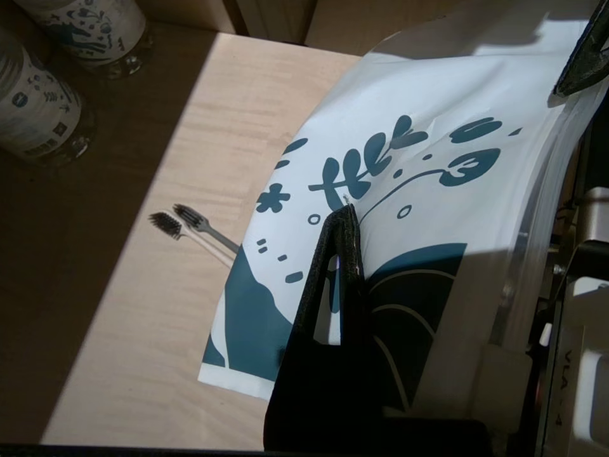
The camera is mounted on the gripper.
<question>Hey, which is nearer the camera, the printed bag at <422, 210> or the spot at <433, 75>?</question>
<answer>the printed bag at <422, 210></answer>
